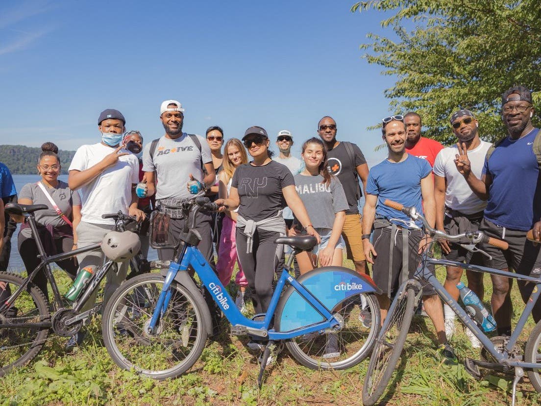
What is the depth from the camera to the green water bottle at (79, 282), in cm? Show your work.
Edges: (90, 266), (68, 301)
Physical span across the line of sight ~ 41.1 cm
Span in pixels = sqrt((90 - 68)**2 + (301 - 266)**2) = 41 px
Focal length ~ 380 px
Distance from the camera = focal length * physical span / span in pixels = 380 * 41.1 / 41 = 380.9 cm
